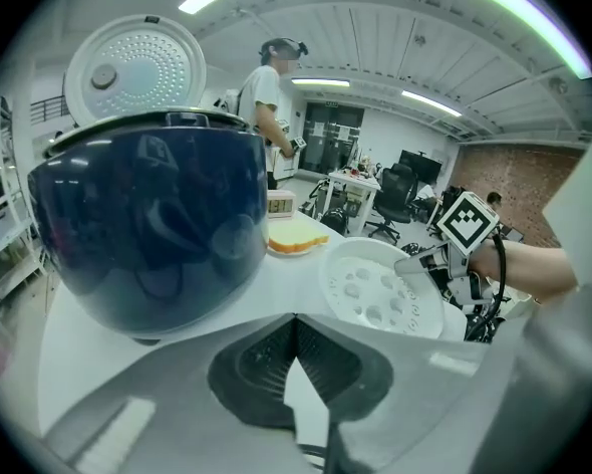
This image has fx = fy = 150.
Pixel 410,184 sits 1.92 m from the camera.
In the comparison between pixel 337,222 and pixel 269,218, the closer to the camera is pixel 269,218.
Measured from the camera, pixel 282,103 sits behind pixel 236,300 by 2.80 m.
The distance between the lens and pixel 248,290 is 0.23 m.
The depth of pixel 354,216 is 2.71 m.
